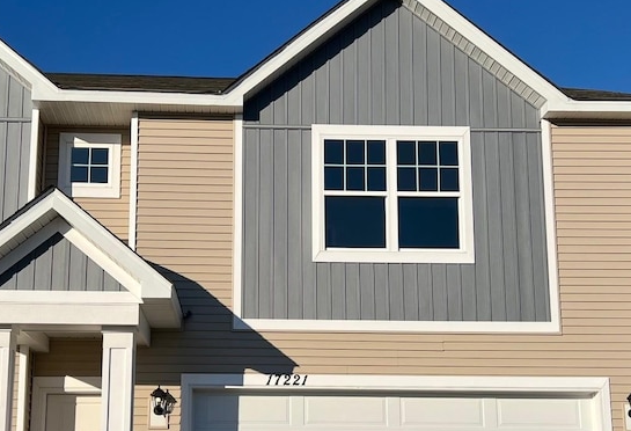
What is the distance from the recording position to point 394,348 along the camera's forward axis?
11130 millimetres

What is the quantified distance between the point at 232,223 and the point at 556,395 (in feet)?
14.9

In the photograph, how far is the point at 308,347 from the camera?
433 inches

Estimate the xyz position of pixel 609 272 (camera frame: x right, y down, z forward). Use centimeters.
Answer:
(369, 73, 1172)

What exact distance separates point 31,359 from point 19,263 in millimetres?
2062

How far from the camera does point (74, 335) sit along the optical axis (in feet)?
33.9

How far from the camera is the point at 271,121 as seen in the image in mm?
11700

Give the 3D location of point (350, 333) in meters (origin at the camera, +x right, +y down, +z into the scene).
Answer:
(0.42, 1.44, 11.10)

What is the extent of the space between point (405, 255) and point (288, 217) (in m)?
1.53

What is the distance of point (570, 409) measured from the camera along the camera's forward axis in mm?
11386

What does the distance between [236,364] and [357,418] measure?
1.61 metres

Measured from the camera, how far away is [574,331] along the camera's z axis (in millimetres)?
11478

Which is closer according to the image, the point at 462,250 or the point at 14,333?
the point at 14,333

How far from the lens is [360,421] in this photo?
1100 cm

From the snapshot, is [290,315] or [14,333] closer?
[14,333]

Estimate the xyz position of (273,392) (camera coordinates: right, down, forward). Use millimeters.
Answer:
(-506, 2143, 10941)

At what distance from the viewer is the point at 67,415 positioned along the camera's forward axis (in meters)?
10.9

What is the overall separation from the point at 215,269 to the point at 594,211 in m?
4.91

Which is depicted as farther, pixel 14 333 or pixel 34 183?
pixel 34 183

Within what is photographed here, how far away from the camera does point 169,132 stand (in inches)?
455

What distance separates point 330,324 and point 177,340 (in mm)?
1866
